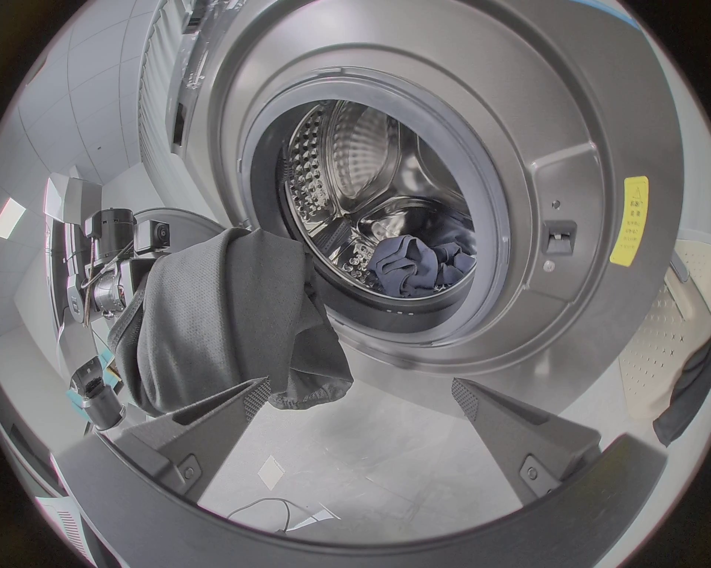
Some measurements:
> Kindly provide the distance between the spot at pixel x=460, y=230 and the spot at pixel x=469, y=365. Give it in centimetres.
34.5
> I need to know: is the spot at pixel x=394, y=148 nearer the camera than the spot at pixel x=460, y=230 is? Answer yes or no.
Yes
> Estimate depth: the spot at pixel x=377, y=130. Give it in centimetres.
33.9
> Compute the depth of the spot at pixel x=475, y=288 in camera coordinates. Give it in centimetres.
14.0
> For this image, determine the depth of the spot at pixel x=521, y=365. Give it in centimetres.
15.5
> For this image, determine the depth of the spot at pixel x=527, y=248. Give it in centimetres.
9.8
> Checking: how far is the spot at pixel x=469, y=365 from my camera right now, in centimetres?
21.4
